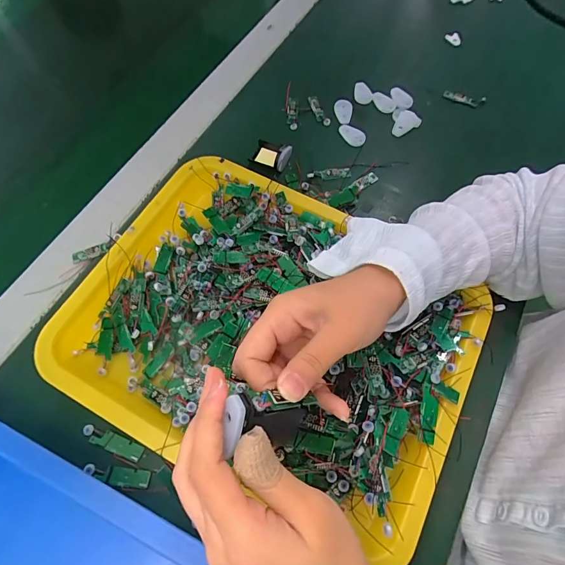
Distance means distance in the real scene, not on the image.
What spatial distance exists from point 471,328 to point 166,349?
267 mm

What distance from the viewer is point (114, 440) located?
0.961 feet

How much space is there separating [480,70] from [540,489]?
584 millimetres

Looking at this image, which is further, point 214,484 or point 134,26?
point 134,26

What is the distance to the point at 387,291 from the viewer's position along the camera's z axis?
0.714 feet

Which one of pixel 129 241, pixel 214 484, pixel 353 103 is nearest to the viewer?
pixel 214 484

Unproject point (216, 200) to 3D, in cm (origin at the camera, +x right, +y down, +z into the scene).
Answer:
(-7.0, -8.7, 37.9)

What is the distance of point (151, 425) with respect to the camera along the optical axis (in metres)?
0.274

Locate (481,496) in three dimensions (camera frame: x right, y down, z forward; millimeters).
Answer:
(160, 172, 286)

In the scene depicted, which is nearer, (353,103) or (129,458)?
(129,458)

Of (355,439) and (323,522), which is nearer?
(323,522)

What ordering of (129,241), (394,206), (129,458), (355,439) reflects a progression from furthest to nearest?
1. (394,206)
2. (129,241)
3. (129,458)
4. (355,439)

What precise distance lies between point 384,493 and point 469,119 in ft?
1.513

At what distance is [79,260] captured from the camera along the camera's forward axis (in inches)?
14.12

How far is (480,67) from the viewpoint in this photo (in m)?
0.556

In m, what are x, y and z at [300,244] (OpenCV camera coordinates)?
(0.016, -0.034, 0.318)

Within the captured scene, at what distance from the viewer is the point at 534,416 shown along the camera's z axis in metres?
0.255

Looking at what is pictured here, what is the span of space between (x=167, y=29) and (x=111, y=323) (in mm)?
1219

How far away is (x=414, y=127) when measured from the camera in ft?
1.463

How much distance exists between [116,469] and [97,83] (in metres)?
1.514

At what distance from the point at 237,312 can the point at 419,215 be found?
174 millimetres

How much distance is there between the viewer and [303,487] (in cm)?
17.3

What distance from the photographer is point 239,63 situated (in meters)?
0.550
